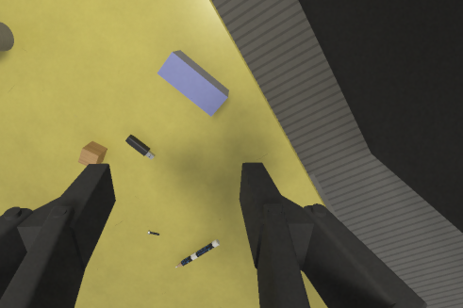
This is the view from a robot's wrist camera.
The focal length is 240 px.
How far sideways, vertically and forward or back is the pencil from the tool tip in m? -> 0.010m to the right, 0.310m down and 0.201m forward
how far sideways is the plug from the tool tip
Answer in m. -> 0.078m to the left
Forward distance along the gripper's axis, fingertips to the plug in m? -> 0.230m
